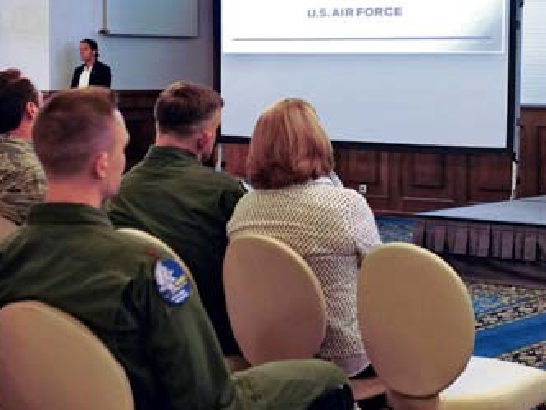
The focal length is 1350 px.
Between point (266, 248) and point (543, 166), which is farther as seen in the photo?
point (543, 166)

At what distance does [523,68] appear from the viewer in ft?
30.6

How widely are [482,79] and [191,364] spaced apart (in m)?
5.53

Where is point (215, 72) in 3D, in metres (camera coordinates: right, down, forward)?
(-0.52, -1.19, 12.25)

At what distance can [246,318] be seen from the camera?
3.13 m

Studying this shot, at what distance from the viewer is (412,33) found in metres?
7.77

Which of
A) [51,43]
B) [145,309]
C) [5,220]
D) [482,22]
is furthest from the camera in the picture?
[51,43]

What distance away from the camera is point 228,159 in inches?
411

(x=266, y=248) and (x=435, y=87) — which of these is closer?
(x=266, y=248)

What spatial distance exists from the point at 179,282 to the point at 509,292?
4726mm

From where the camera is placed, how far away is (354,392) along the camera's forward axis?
3.19m

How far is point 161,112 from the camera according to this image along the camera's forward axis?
3.37 metres

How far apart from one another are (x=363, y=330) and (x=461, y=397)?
0.26 metres

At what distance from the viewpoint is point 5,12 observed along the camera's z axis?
11.2m

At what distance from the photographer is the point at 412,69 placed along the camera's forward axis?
7850mm

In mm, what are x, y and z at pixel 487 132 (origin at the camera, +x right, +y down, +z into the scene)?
(1208, -410, 7553)

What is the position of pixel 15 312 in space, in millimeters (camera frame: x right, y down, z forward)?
(-425, 178, 2253)

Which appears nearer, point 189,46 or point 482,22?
point 482,22

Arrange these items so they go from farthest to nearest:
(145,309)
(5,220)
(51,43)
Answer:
(51,43) → (5,220) → (145,309)

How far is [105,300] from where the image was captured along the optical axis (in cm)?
225

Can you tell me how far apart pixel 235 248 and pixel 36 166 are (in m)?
0.84

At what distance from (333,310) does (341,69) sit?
16.8 ft

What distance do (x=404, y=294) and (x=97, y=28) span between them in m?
8.84
